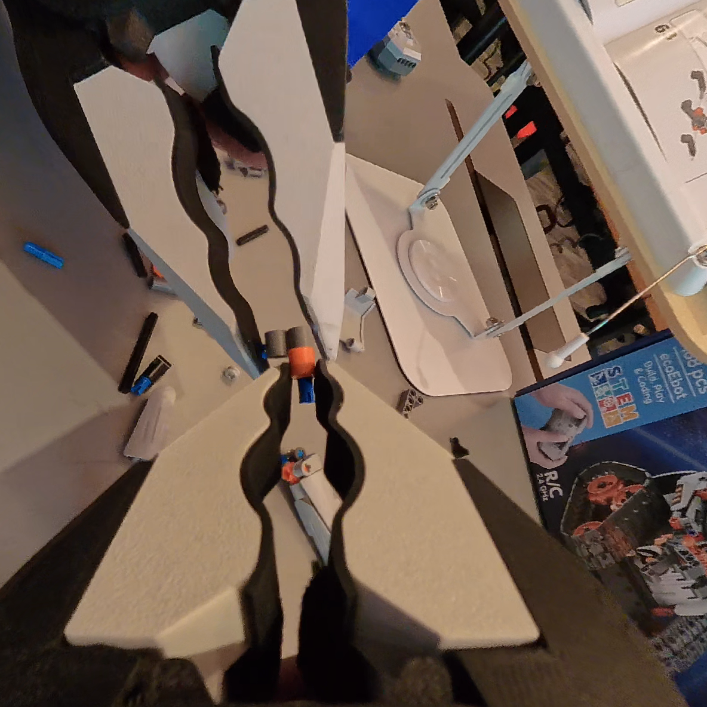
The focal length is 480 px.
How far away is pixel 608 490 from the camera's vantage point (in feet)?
1.25

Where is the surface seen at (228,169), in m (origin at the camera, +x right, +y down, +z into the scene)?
(-0.087, -0.118, 0.332)

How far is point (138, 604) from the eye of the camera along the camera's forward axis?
60 mm

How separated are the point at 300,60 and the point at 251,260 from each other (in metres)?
0.18

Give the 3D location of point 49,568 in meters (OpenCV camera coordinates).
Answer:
(-0.046, 0.033, 0.064)

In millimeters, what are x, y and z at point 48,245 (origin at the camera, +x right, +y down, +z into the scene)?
(-143, -48, 217)

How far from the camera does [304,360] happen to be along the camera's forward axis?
14.2 centimetres

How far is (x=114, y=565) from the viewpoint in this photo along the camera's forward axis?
0.07m

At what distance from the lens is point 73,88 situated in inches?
5.59

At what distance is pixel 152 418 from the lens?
205 mm

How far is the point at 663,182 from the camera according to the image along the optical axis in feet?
0.97

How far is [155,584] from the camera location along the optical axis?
63 millimetres

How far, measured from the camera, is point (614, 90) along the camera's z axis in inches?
12.03
